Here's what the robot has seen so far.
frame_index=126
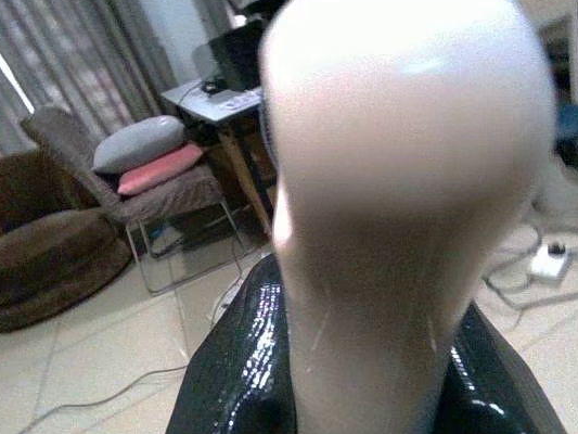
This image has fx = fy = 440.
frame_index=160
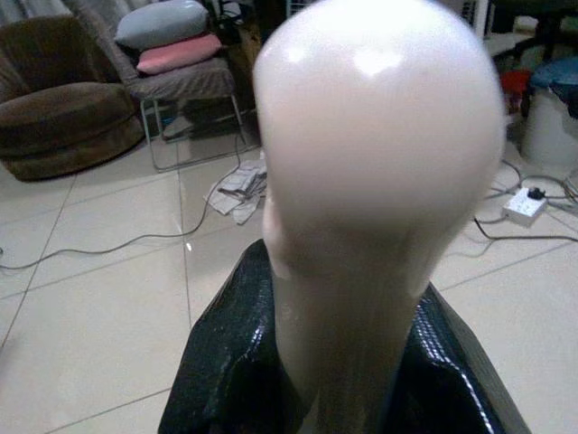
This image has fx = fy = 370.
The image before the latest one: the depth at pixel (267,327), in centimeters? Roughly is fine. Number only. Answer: 6
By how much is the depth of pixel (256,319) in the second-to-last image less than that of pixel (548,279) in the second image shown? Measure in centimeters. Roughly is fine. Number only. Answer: 78
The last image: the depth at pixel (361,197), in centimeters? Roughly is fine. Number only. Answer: 6
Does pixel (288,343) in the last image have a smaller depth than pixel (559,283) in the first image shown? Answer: yes
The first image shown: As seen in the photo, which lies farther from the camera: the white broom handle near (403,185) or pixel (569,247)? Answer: pixel (569,247)
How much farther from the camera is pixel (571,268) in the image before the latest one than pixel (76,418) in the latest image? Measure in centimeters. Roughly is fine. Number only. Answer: 31
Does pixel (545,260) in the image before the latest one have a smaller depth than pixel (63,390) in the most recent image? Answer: no
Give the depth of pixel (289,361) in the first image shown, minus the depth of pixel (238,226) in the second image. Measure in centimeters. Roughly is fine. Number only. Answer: -112
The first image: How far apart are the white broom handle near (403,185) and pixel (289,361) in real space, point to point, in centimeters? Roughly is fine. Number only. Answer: 3
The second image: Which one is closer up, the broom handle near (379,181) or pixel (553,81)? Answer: broom handle near (379,181)
